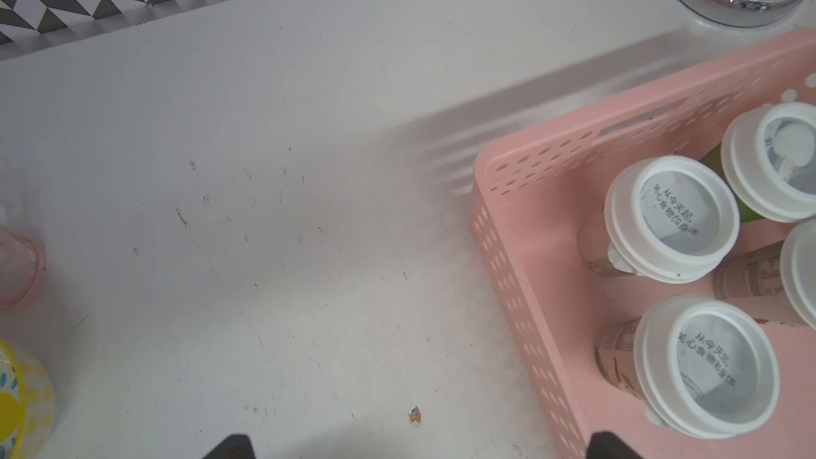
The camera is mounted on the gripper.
Along where the gripper points, the separation between its tips and the yogurt cup near (690, 357) is 3.2 inches.
For alignment with the white printed lid near (672, 223), the direction of travel is right.
Taken left-right from the claw, the yogurt cup near (690, 357) is located 6.3 inches to the right.
Along where the gripper points, the separation between its tips and the white printed lid near (672, 223) is 5.2 inches.
